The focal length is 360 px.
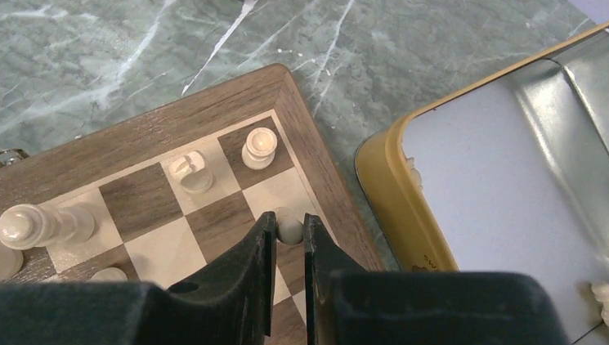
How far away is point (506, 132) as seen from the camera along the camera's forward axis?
245mm

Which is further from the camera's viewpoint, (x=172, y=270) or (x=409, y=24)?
(x=409, y=24)

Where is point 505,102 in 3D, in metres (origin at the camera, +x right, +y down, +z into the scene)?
(0.141, -0.049, 0.247)

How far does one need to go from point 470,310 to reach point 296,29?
22.3 centimetres

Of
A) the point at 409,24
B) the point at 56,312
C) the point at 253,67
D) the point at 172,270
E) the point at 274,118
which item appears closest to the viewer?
the point at 56,312

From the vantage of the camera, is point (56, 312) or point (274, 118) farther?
point (274, 118)

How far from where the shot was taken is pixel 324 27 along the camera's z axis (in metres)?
0.23

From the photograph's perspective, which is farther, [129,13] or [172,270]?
[129,13]

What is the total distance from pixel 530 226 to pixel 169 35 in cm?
26.4

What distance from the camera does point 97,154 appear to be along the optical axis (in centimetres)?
17.2

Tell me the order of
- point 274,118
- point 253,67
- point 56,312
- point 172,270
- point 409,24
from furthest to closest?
point 409,24 > point 253,67 > point 274,118 > point 172,270 > point 56,312

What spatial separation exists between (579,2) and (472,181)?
0.18 meters

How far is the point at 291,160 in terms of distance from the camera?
190 mm

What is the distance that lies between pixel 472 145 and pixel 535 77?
7.6 cm

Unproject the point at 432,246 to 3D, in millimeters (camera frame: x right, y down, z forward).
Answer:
(64, 37, 174)

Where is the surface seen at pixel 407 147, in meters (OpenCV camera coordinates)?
(0.067, -0.016, 0.229)

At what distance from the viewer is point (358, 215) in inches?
7.60

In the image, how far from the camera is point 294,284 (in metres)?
0.18

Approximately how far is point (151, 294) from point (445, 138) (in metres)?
0.23

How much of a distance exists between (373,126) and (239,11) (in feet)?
0.36

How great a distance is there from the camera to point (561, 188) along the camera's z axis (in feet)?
0.81

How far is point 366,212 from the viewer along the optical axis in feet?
0.72

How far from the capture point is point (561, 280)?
0.24 meters
